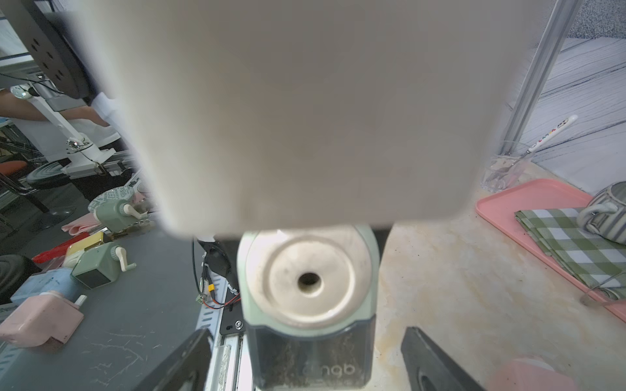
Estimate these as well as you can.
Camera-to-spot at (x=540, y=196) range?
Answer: about 473 millimetres
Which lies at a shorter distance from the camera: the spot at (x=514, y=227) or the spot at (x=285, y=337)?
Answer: the spot at (x=285, y=337)
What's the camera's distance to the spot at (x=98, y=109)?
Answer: about 236 millimetres
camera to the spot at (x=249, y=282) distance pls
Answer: about 77 millimetres
